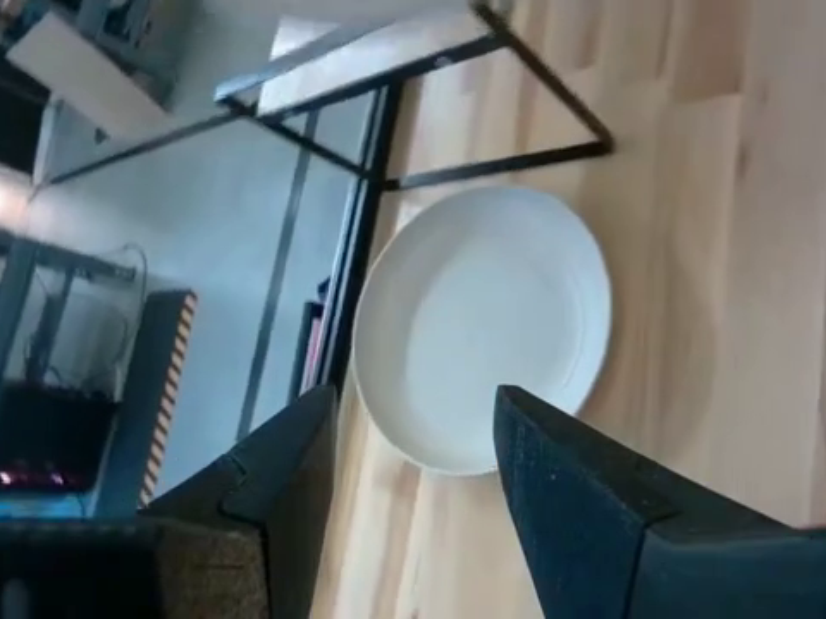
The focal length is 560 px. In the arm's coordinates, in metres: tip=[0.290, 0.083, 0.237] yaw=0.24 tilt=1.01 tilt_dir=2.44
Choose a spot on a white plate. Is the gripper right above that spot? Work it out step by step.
White plate: pixel (484, 300)
Where the gripper would land: (734, 495)
Offset right in the image ≈ -0.125 m
Offset up in the image ≈ 0.143 m
Image right, in the arm's axes = (cos(yaw), sin(yaw)) = (cos(0.24), sin(0.24)) = (0.971, 0.238)
Image up, in the arm's axes = (-sin(yaw), cos(yaw)) = (-0.238, 0.971)
Move = offset right × image right + offset up × image up = -0.125 × (0.971, 0.238) + 0.143 × (-0.238, 0.971) = (-0.155, 0.109) m
Goal = tip + move = (0.290, 0.083) + (-0.155, 0.109) = (0.135, 0.192) m
Length of the move = √((-0.155)² + 0.109²) = 0.189 m
Lined up (within 0.02 m)? 0.189 ≥ 0.02, so no
